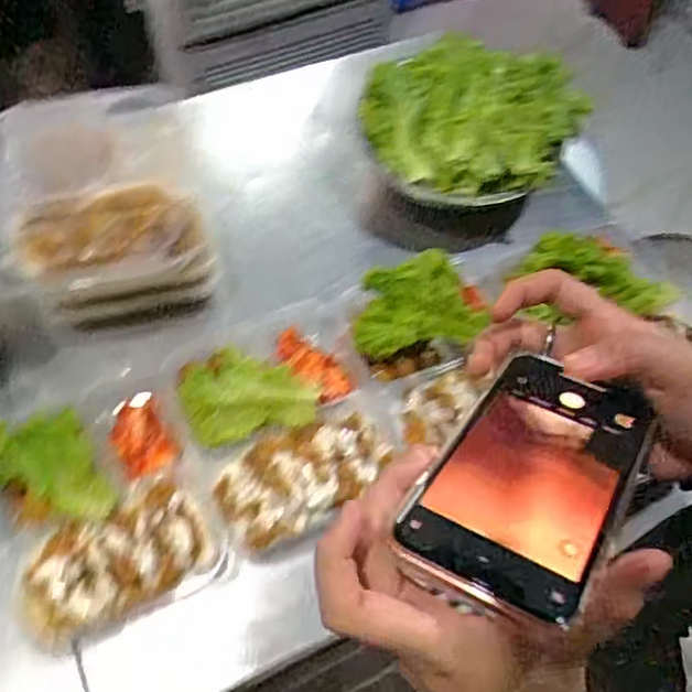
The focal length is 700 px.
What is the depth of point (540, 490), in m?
0.293
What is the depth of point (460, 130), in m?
0.768
